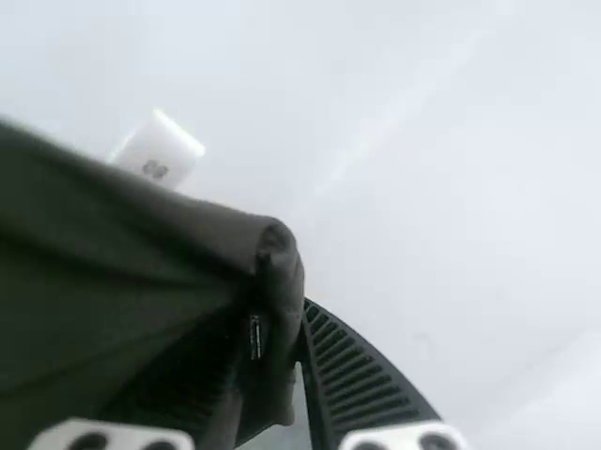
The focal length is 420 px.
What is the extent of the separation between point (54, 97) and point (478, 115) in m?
0.54

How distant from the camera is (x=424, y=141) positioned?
617mm

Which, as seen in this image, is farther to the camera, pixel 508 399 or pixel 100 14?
pixel 508 399

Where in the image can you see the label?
(157, 151)

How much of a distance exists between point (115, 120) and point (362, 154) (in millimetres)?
357

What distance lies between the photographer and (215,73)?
54.5cm

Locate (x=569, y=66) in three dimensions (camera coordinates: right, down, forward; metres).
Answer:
(0.323, -0.198, 0.526)

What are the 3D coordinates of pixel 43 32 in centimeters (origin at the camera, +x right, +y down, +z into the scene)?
(-28.6, -20.9, 45.5)

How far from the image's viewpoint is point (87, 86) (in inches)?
20.13

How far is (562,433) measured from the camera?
20.46 inches

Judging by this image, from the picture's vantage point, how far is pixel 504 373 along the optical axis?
54.8 cm

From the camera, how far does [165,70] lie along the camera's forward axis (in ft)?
1.71

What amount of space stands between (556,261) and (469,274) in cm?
10.3

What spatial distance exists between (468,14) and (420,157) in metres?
0.20

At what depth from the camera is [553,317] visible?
1.737ft

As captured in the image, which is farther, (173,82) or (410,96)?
(410,96)

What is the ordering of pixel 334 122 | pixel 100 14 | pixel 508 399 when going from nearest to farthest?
1. pixel 100 14
2. pixel 508 399
3. pixel 334 122

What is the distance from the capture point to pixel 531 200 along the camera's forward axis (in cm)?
54.0
